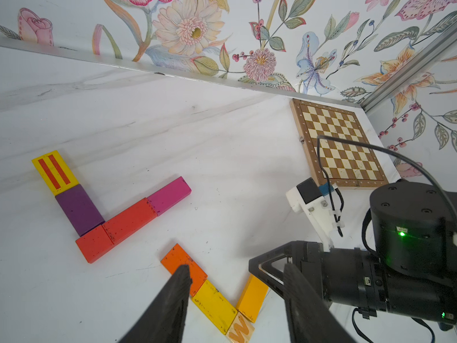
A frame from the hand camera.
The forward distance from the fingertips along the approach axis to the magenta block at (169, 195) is 17.8 centimeters.
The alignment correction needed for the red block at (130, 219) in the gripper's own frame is 14.3 centimeters left and 8.7 centimeters down.
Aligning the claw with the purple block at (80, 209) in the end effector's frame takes 19.9 centimeters left and 6.6 centimeters down.
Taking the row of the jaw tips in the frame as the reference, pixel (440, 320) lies below it.
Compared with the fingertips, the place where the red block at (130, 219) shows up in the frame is higher.
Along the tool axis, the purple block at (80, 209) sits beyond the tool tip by 13.2 centimeters.
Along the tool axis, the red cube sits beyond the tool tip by 10.4 centimeters.
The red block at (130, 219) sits 21.6 centimeters from the gripper's fingertips.
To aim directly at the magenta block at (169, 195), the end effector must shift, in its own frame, down.
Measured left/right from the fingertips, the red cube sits 17.2 centimeters left.
